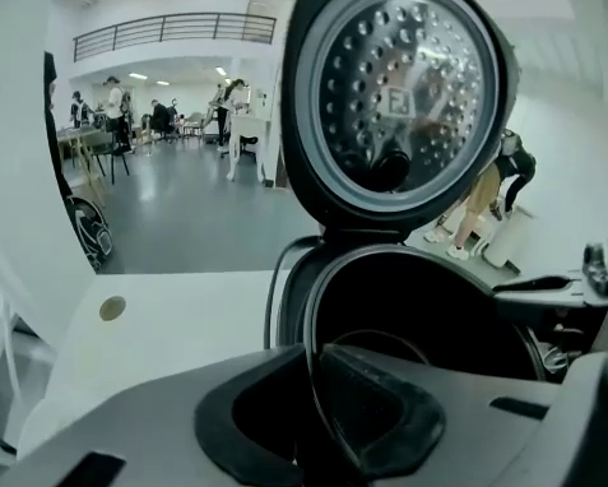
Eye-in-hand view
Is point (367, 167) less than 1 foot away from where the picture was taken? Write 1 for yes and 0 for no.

1

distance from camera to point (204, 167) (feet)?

About 8.4 feet.

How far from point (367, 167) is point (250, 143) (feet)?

About 11.4 feet.

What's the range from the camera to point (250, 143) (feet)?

About 10.0 feet.

